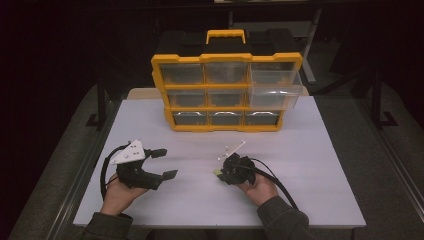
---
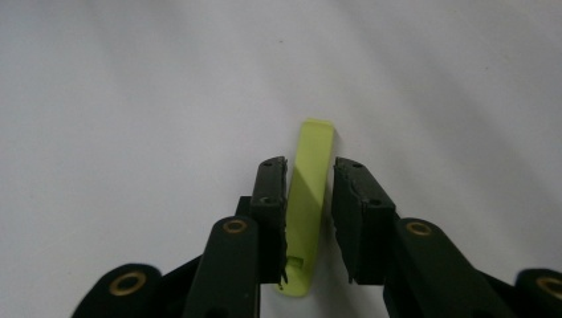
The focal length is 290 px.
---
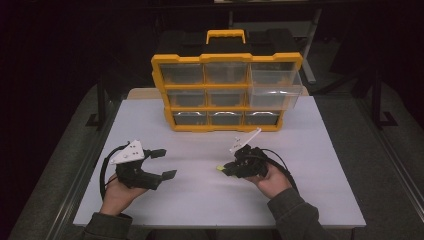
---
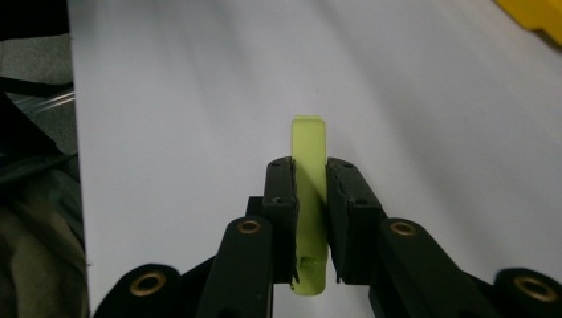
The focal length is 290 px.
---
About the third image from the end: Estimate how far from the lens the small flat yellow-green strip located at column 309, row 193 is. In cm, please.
Roughly 9.3 cm from the viewpoint.
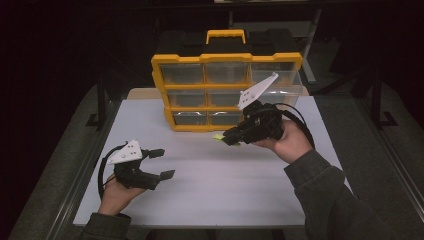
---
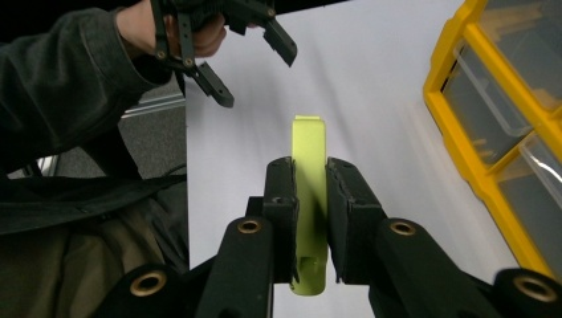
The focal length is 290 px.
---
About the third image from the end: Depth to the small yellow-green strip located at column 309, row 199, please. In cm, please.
It's roughly 9.0 cm from the lens.
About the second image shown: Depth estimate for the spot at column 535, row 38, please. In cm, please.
I'd say 13.5 cm.
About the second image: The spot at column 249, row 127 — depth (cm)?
12.7 cm or so.
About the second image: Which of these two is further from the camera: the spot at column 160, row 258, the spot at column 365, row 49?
I'd go with the spot at column 365, row 49.
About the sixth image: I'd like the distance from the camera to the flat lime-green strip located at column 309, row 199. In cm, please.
I'd estimate 9.3 cm.
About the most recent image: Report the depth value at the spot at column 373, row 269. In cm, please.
It's about 7.1 cm away.
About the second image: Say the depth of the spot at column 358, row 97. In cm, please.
I'd say 12.9 cm.
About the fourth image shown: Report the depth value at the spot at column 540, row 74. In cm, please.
About 18.2 cm from the camera.
